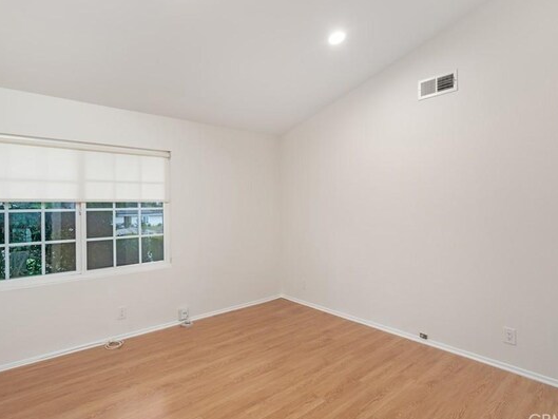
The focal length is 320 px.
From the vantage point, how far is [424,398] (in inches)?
92.4

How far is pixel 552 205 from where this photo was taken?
2556 millimetres

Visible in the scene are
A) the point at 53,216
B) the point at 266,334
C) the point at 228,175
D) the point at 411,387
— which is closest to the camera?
the point at 411,387

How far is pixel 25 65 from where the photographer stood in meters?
2.42

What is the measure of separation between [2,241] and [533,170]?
177 inches

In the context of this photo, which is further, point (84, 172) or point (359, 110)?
point (359, 110)

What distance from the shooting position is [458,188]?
3037 mm

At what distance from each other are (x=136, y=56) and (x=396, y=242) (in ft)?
10.1

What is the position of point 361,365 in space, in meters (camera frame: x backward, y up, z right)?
(-2.81, -1.35, 0.70)

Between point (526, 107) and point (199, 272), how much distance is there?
365cm

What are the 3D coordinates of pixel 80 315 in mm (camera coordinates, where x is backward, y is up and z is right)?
(-3019, -1025, -1932)

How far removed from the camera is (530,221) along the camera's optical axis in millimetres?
2658

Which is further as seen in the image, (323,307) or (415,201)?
(323,307)

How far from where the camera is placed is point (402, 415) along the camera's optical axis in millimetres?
2167

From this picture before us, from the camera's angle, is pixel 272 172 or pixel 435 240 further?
pixel 272 172

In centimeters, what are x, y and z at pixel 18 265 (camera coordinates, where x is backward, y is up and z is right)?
(-278, -51, -237)

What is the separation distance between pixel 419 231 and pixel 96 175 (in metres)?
3.36

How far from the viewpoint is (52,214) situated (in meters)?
2.95

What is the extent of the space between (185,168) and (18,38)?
1.93 meters

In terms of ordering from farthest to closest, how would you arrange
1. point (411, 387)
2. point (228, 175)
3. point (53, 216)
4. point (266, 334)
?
point (228, 175)
point (266, 334)
point (53, 216)
point (411, 387)

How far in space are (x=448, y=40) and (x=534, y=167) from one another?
1.41 meters

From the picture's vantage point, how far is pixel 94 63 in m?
2.57

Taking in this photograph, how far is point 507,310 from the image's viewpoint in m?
2.78
